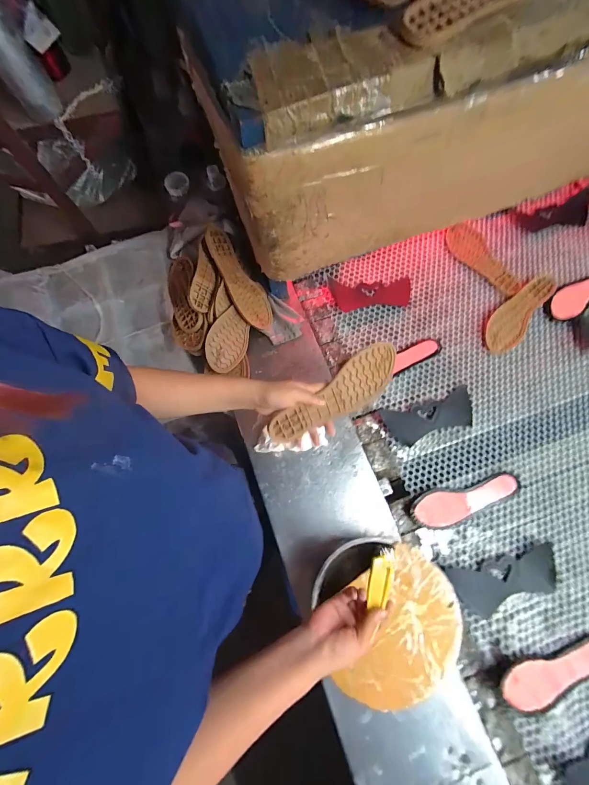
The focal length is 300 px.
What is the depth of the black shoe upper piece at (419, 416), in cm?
68.7
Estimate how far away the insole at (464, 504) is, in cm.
62.9
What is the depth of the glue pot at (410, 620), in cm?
54.0
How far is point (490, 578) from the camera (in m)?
0.58
